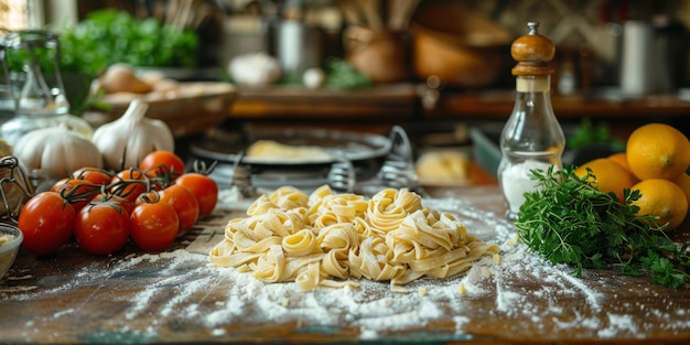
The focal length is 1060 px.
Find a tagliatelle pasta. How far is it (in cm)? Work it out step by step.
Location: (346, 240)
Edge pixels: (218, 243), (496, 245)
Size in pixels = sqrt((496 - 218)**2 + (245 - 243)**2) = 278 px
True size ~ 26.6 cm
Distance from the camera = focal length * true size / size in pixels = 1060 * 26.6 / 278 = 101.4 cm
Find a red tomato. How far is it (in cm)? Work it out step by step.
Location: (45, 223)
Edge pixels: (35, 254), (55, 192)
Size in pixels = sqrt((55 - 35)**2 + (254 - 192)**2) = 65 px
True size ~ 6.3 cm
Distance from the camera = focal length * true size / size in pixels = 1060 * 6.3 / 65 = 102.7 cm
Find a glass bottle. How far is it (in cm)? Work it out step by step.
Location: (530, 121)
Edge pixels: (515, 218), (537, 22)
Size in pixels = sqrt((537 - 515)**2 + (218 - 22)**2) = 197 px
True size ~ 21.4 cm
Distance from the camera = focal length * true size / size in pixels = 1060 * 21.4 / 197 = 115.1 cm
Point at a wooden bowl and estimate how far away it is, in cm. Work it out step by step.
Location: (176, 106)
Edge pixels: (84, 116), (234, 101)
Size in pixels = sqrt((234 - 84)**2 + (116 - 101)**2) = 151 px
True size ~ 20.8 cm
Distance from the camera = focal length * true size / size in pixels = 1060 * 20.8 / 151 = 146.0 cm
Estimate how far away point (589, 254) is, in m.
1.029
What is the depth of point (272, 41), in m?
2.387
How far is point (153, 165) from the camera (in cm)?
116.7
